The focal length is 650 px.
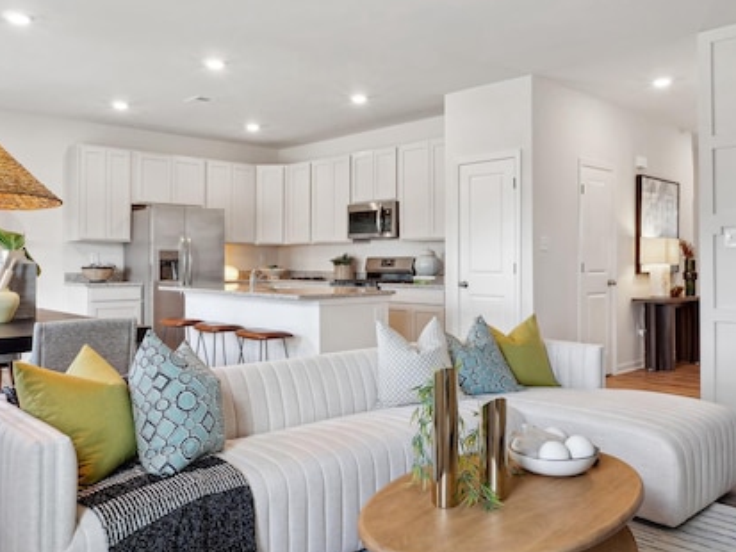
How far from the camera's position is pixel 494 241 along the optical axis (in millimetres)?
5701

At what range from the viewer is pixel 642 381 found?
19.7ft

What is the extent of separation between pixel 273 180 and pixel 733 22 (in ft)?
18.0

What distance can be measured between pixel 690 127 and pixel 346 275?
432 centimetres

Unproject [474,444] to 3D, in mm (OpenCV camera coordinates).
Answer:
(355, 560, 2191)

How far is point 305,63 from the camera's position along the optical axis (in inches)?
203

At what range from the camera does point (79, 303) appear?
22.4 ft

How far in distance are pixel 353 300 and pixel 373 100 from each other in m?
2.31

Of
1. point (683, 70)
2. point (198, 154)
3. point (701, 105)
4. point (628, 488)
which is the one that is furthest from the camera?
point (198, 154)

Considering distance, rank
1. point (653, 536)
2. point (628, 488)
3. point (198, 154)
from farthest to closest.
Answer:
point (198, 154)
point (653, 536)
point (628, 488)

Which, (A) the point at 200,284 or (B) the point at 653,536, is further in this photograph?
(A) the point at 200,284

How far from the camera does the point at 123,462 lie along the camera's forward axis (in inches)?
87.1

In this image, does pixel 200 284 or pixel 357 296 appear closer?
pixel 357 296

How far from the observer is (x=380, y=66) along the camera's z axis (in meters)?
5.23

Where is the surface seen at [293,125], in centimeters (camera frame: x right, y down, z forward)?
(-87, -174, 748)

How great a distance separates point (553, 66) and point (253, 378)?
3764 mm

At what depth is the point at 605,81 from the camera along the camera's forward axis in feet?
18.5

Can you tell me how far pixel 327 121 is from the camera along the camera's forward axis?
732 centimetres

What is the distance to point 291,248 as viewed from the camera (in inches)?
353

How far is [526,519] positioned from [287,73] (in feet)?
14.7

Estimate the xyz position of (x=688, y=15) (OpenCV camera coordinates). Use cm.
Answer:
(206, -168, 417)

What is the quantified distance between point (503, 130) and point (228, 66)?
237 cm

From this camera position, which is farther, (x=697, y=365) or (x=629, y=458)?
(x=697, y=365)
